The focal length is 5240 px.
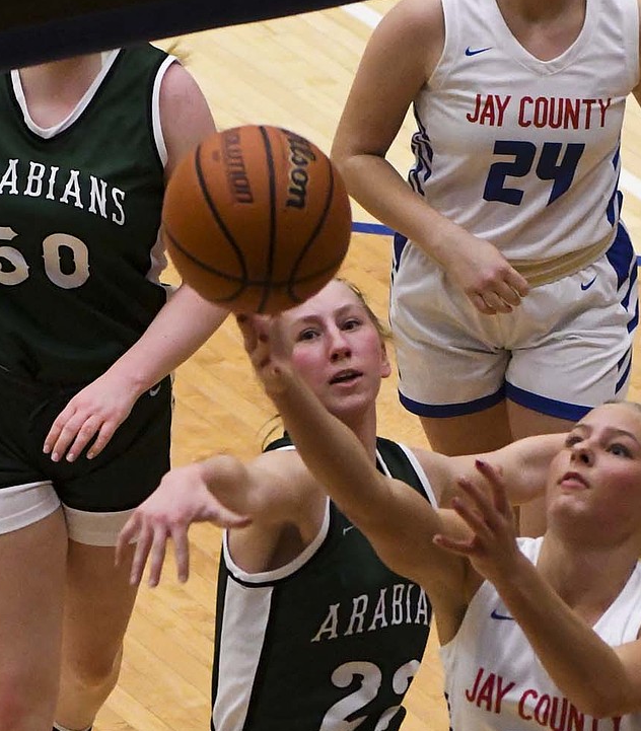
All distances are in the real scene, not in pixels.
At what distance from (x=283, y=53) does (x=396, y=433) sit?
12.9 ft

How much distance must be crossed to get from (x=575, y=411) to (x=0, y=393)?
1609 millimetres

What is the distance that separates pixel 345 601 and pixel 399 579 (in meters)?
0.16

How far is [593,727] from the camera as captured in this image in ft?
27.1

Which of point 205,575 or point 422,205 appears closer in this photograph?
point 422,205

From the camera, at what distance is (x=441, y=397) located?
1122cm

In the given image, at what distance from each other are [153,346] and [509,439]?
2.15 metres

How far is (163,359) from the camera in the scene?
928cm

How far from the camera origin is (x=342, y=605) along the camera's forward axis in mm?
8515

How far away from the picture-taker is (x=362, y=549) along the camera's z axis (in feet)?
28.1

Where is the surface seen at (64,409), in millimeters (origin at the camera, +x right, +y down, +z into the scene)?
(-456, 78, 9326)

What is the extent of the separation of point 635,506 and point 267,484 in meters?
0.59

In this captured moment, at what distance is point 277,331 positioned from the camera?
7441 mm

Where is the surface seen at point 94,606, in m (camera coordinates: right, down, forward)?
(-0.44, 0.47, 10.22)

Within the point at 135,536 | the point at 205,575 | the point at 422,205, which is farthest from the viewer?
the point at 205,575

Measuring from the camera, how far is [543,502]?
1071 cm

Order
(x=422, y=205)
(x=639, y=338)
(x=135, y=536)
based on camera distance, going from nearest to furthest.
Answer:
1. (x=135, y=536)
2. (x=422, y=205)
3. (x=639, y=338)

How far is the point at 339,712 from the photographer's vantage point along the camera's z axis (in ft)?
28.2

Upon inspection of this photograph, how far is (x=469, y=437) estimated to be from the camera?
37.0 ft

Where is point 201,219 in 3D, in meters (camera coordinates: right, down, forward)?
(-0.17, -0.21, 7.48)

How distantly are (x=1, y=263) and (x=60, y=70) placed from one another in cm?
38

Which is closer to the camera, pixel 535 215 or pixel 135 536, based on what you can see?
pixel 135 536
